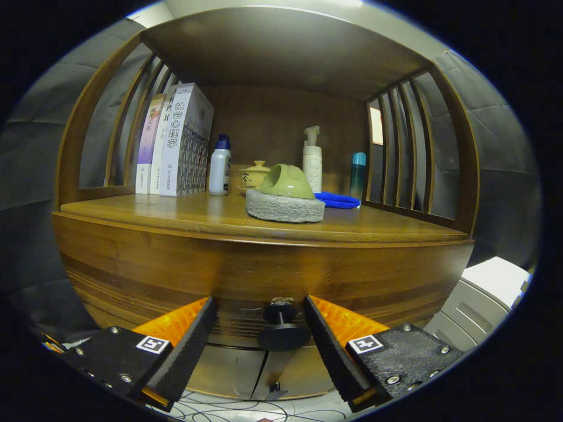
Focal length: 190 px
[INFO] the spot at pixel (122, 174) distance from viewpoint (cm): 23.8
[INFO] the spot at pixel (111, 269) distance from viewpoint (cm): 12.0
[INFO] the spot at pixel (313, 179) distance from viewpoint (cm): 40.0
[INFO] the spot at pixel (177, 176) distance from viewpoint (cm): 27.9
